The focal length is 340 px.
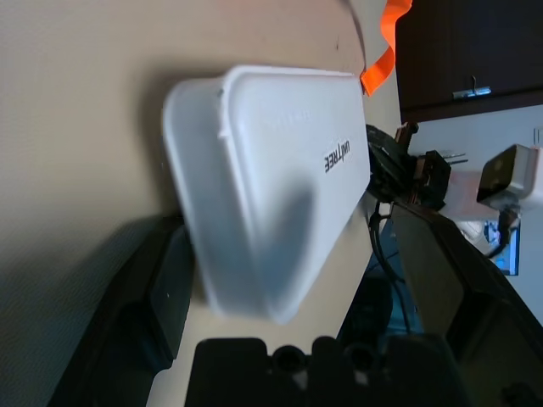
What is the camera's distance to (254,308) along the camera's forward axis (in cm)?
11.5

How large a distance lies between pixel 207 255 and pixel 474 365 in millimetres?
80

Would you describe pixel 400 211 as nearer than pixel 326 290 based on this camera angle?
Yes

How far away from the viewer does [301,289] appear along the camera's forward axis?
0.133 metres

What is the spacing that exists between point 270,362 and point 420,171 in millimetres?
298

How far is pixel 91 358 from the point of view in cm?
6.5

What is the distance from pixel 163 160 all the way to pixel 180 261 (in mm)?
39

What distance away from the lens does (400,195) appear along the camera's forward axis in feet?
1.078

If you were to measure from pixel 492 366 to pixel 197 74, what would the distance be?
0.439ft

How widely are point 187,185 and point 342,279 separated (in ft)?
0.877

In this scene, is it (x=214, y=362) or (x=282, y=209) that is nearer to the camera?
(x=214, y=362)

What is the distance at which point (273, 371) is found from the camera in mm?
61

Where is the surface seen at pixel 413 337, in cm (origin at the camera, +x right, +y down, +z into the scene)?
(2.8, 2.6, 6.6)

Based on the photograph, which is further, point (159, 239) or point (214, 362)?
point (159, 239)

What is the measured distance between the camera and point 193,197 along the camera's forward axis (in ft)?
0.351

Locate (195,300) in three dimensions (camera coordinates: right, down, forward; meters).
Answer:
(-0.031, 0.039, 0.137)

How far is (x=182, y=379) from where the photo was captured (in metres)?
0.131

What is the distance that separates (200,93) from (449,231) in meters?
0.081

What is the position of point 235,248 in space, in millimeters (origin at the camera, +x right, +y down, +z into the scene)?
(-12, 14, 109)

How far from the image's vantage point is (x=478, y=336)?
7.6cm

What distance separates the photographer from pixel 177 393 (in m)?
0.128

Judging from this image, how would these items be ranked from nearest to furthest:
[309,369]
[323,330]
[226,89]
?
[309,369] < [226,89] < [323,330]

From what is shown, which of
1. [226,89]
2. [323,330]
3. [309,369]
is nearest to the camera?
[309,369]
